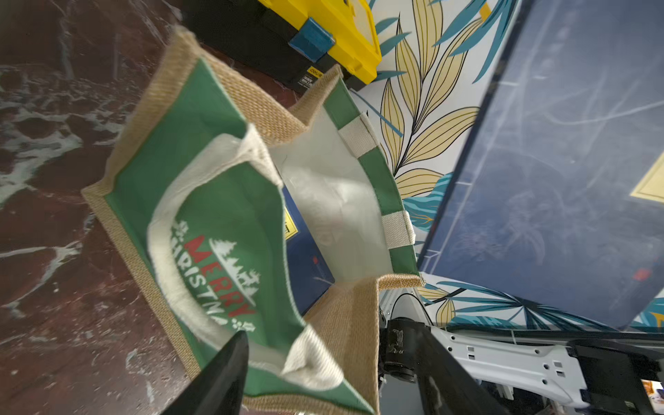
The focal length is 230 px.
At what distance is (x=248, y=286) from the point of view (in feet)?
0.606

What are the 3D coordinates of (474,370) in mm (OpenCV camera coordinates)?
(215, 230, 348)

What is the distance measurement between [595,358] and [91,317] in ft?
1.967

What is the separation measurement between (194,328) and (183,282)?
38 mm

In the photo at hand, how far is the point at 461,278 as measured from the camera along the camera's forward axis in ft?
2.147

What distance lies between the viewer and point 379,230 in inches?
11.41

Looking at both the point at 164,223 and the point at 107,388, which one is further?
the point at 107,388

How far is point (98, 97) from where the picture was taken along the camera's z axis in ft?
0.895

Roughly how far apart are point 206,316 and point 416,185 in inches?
22.25

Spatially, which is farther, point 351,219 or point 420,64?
point 420,64

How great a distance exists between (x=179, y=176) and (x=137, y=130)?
2.35 inches

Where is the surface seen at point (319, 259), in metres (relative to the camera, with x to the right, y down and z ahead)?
(-0.015, 0.062, 0.295)

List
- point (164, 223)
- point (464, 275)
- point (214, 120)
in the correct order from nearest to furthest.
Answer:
point (214, 120), point (164, 223), point (464, 275)

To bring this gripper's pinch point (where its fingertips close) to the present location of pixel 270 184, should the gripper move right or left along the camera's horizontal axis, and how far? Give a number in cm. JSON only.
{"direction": "left", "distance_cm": 3.6}

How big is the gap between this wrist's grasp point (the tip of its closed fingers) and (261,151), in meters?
0.093

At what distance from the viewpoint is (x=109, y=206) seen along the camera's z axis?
253 mm

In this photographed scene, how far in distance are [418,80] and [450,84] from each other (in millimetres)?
69

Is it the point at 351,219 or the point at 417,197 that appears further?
the point at 417,197

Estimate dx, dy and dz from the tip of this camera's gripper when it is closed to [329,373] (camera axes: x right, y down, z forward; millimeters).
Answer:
(-1, 41, 40)

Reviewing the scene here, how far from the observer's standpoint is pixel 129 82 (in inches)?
11.83

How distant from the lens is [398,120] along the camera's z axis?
59.7 centimetres

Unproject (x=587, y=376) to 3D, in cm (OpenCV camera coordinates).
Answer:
(33.3, 20.6, 30.1)

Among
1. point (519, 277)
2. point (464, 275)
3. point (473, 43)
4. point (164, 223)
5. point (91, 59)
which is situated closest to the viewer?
point (164, 223)

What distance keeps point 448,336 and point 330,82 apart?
40.3 centimetres

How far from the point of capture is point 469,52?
1.561ft

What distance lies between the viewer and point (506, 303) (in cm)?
61.6

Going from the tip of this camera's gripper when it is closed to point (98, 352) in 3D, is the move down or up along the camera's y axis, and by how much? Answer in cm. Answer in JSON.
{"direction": "down", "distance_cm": 8.3}
